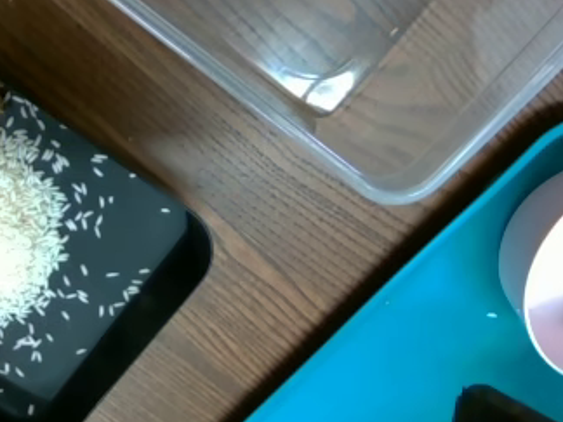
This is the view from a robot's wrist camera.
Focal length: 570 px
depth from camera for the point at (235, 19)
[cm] Approximately 26.9 centimeters.
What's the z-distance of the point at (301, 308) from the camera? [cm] Estimated at 33.0 centimeters.
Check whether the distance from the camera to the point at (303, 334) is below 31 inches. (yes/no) Yes.
